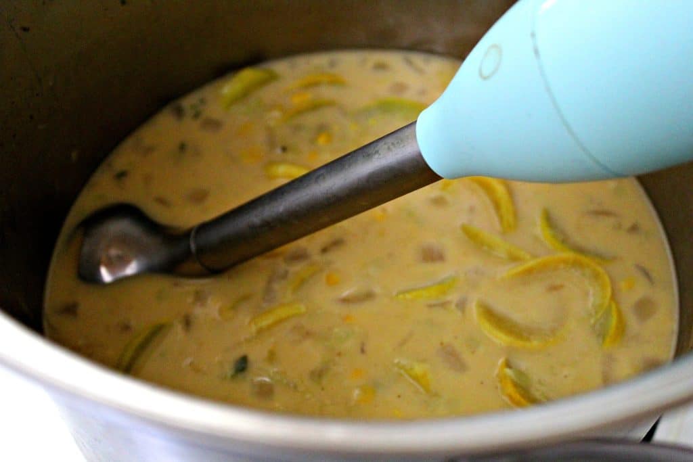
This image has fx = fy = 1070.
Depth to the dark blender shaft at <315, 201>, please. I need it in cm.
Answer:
50 centimetres.
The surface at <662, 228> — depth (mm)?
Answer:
620 millimetres.
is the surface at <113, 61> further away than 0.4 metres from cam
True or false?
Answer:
True.
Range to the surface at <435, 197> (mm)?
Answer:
619 millimetres.
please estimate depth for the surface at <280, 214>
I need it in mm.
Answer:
515 millimetres.
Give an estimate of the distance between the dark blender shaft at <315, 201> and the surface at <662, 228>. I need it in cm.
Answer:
23 centimetres.
